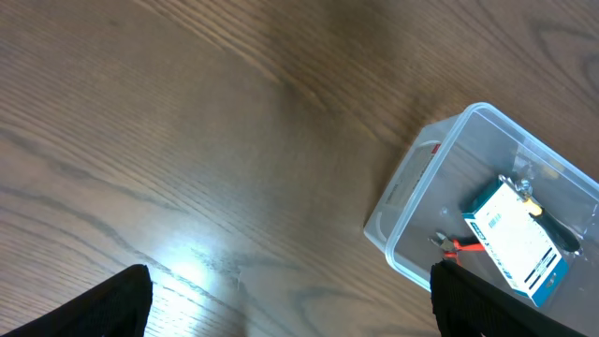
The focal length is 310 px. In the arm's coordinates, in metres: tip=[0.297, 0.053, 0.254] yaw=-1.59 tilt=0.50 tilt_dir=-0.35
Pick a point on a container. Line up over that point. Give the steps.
Container: at (474, 146)
Going straight down, the gripper lands at: (260, 200)
Offset right in the image ≈ 0.276 m
Offset up in the image ≈ 0.070 m
Image right, in the arm's axes = (cos(yaw), sin(yaw)) = (cos(-1.59), sin(-1.59)) = (-0.019, -1.000)
Image up, in the arm's axes = (-sin(yaw), cos(yaw)) = (1.000, -0.019)
Move = offset right × image right + offset up × image up = 0.276 × (-0.019, -1.000) + 0.070 × (1.000, -0.019) = (0.065, -0.277) m
New position = tip + move = (0.297, 0.053) + (0.065, -0.277) = (0.362, -0.224) m
Length of the move = √(0.065² + (-0.277)²) = 0.285 m
Lined up to begin with (within 0.02 m)? 0.285 ≥ 0.02, so no
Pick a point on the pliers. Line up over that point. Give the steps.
Pliers: at (447, 244)
Going straight down, the gripper lands at: (260, 200)
Offset right in the image ≈ 0.242 m
Offset up in the image ≈ -0.058 m
Image right, in the arm's axes = (cos(yaw), sin(yaw)) = (cos(-1.59), sin(-1.59)) = (-0.019, -1.000)
Image up, in the arm's axes = (-sin(yaw), cos(yaw)) = (1.000, -0.019)
Move = offset right × image right + offset up × image up = 0.242 × (-0.019, -1.000) + (-0.058) × (1.000, -0.019) = (-0.063, -0.241) m
New position = tip + move = (0.297, 0.053) + (-0.063, -0.241) = (0.234, -0.188) m
Length of the move = √((-0.063)² + (-0.241)²) = 0.249 m
Lined up to begin with (within 0.02 m)? 0.249 ≥ 0.02, so no
